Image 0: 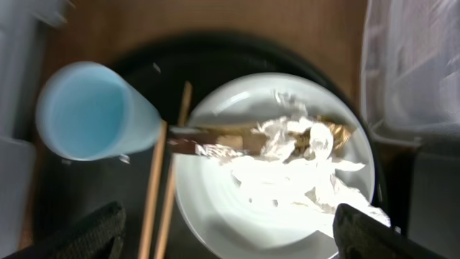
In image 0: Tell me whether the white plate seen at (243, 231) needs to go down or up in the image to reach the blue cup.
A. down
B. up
B
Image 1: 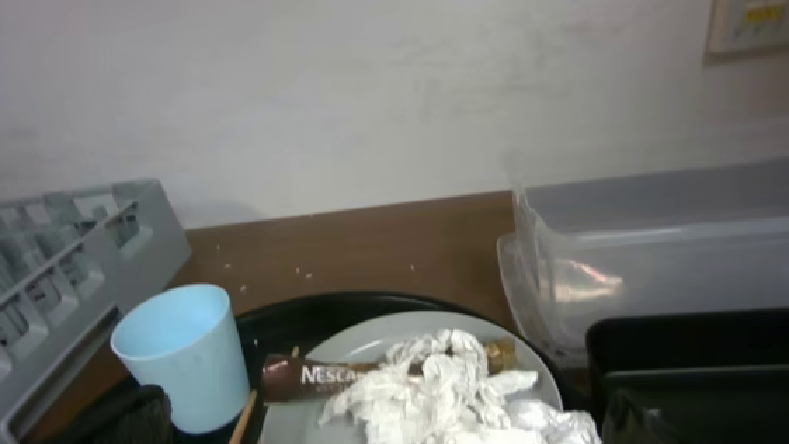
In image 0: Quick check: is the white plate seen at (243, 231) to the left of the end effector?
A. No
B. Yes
A
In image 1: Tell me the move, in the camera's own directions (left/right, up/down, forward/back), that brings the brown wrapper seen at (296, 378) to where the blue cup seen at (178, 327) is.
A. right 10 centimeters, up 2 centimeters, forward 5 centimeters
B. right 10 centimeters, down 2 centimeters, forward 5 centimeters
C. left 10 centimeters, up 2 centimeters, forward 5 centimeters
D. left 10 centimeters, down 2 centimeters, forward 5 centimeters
C
